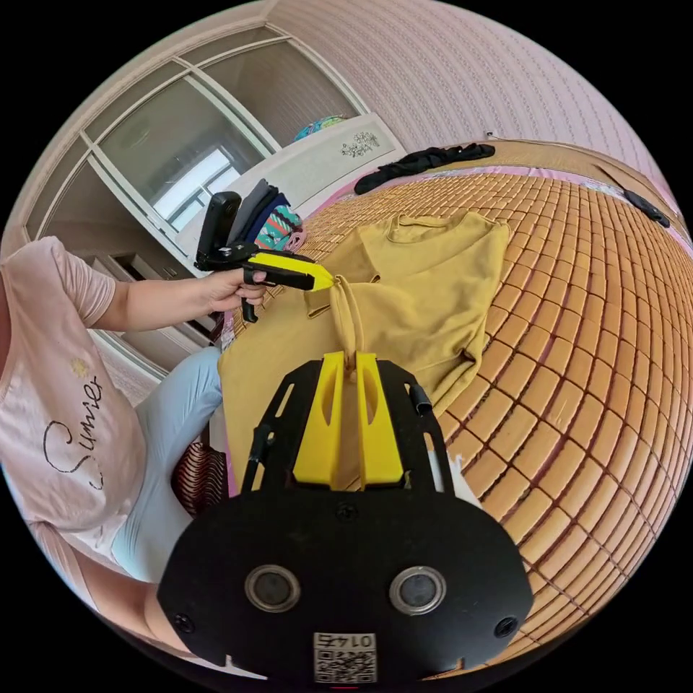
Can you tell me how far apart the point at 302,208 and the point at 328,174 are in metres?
0.323

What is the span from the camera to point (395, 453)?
0.064 meters

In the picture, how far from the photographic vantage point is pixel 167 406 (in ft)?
1.276

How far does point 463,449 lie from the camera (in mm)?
120

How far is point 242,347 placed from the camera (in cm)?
42.6

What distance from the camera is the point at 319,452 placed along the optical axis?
0.065m

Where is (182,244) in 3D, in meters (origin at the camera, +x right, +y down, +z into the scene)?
(-0.996, -0.670, 0.910)

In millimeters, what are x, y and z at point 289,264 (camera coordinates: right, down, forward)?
(-67, -108, 230)

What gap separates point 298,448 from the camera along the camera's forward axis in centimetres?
6.6

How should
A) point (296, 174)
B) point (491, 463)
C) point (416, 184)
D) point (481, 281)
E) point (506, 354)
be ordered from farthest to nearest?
point (296, 174), point (416, 184), point (481, 281), point (506, 354), point (491, 463)

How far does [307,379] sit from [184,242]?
1441 millimetres

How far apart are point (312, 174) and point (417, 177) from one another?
0.857 metres

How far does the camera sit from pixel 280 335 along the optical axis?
35.3 cm

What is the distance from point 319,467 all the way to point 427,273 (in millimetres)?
251

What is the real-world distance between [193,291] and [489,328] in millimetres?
362

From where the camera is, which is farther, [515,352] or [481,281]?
[481,281]

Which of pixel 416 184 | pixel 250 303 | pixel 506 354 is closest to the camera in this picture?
pixel 506 354

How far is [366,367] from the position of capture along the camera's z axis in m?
0.107

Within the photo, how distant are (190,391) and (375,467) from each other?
584 mm

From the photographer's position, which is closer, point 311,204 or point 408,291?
point 408,291

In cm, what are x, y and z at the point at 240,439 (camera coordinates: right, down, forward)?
(-14.8, 12.4, 25.4)

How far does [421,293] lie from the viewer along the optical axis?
0.223 m
